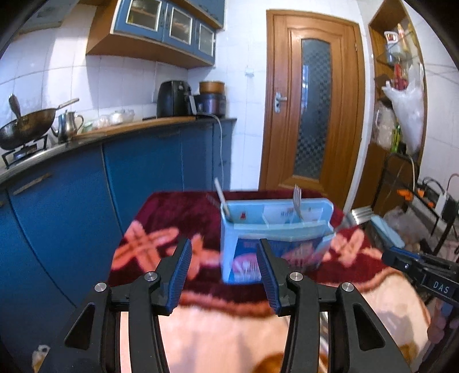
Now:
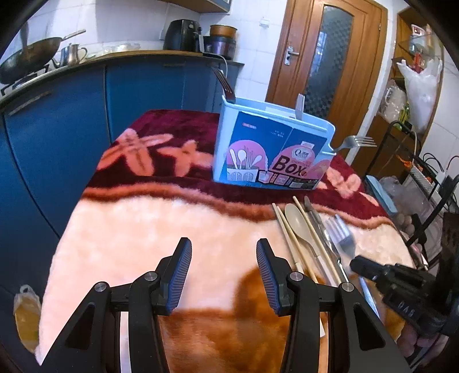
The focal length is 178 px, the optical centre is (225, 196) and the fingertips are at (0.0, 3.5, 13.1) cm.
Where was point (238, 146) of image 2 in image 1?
[242, 259]
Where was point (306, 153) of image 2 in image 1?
[306, 250]
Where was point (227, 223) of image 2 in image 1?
[238, 324]
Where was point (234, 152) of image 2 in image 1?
[239, 263]
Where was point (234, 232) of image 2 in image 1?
[245, 332]
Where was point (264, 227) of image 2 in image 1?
[271, 321]
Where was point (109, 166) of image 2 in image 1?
[123, 268]
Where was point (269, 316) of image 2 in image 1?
out of view
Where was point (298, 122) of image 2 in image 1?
[296, 228]
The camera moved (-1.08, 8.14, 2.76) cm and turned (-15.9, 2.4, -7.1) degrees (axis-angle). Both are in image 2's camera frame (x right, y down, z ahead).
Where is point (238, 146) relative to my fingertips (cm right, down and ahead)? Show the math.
In image 1: (242, 259)
Lens distortion: too large to triangulate
Depth ≈ 21.1 cm
Right of the camera ≈ 1.6 cm
Down from the camera ≈ -6.1 cm
Offset = (right, down, depth) − fingertips = (1.6, -6.1, 21.1) − (0.0, 3.5, 13.1) = (1.6, -9.6, 8.0) cm
Between the fingers? no
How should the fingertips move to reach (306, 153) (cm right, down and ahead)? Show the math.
In image 1: (306, 250)
Lens distortion: too large to triangulate
Depth ≈ 21.3 cm
Right of the camera ≈ 10.7 cm
Down from the camera ≈ -5.7 cm
Offset = (right, down, depth) − fingertips = (10.7, -5.7, 21.3) − (0.0, 3.5, 13.1) = (10.7, -9.2, 8.2) cm
Between the fingers? no
